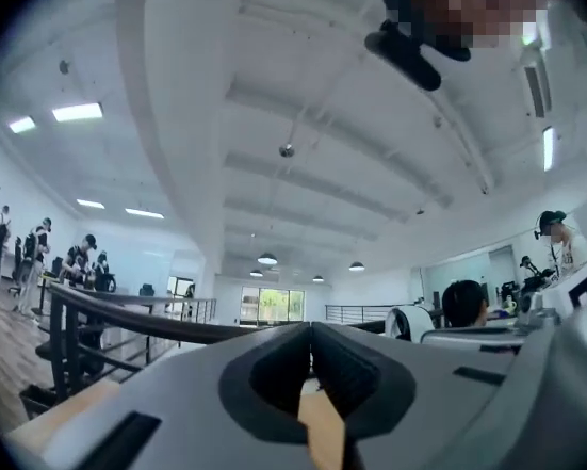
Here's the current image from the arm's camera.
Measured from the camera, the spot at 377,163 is 2.65 m away.
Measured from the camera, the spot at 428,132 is 1.90 m away.
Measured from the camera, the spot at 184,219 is 2.24 m away.
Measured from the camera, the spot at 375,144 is 2.44 m away.
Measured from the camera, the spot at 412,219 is 4.42 m away.
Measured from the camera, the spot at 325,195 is 4.02 m away.
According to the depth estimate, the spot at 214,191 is 3.38 m from the camera.
